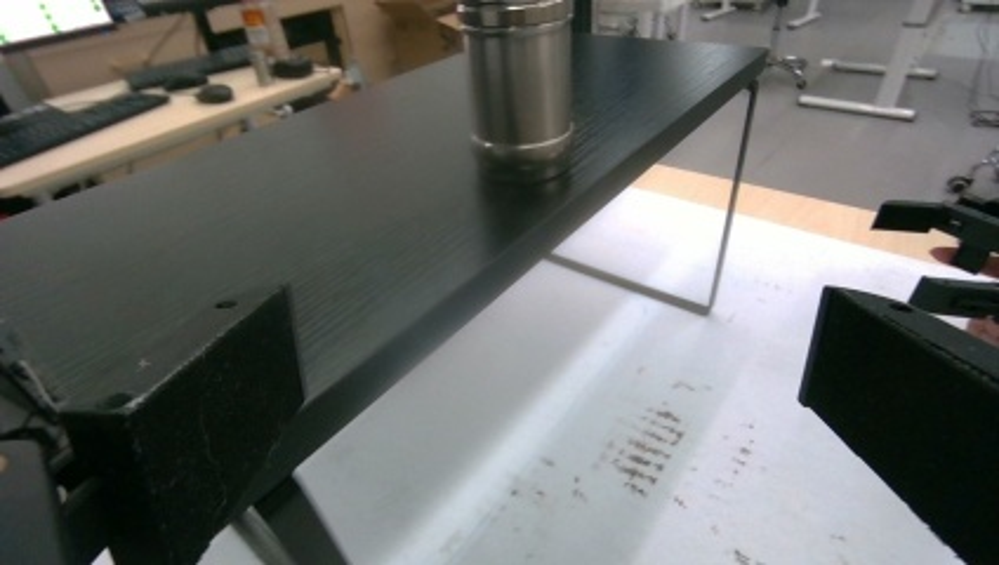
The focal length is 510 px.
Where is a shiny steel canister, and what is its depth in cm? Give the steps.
Location: (519, 31)
Opposite edges: (472, 90), (569, 90)
Size in the image = 569 − 472 = 97 px
Physical size ≈ 3.5 cm
Distance from the camera = focal length × physical size ÷ size in the image = 510 × 3.5 ÷ 97 = 18.4 cm
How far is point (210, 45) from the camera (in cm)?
153.9
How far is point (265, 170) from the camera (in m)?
0.237
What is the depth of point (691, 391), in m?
0.387
